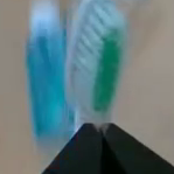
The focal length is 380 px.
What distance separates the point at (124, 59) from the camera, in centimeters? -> Close to 24.3 centimeters.
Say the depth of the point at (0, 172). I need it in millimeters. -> Maybe 245 millimeters.
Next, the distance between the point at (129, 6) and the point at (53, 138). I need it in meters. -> Best guess: 0.102 meters.
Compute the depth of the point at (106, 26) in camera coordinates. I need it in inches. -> 5.6 inches or so.
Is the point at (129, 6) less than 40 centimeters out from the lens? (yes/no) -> yes
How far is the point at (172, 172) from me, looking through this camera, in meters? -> The camera is 0.075 meters from the point at (172, 172).
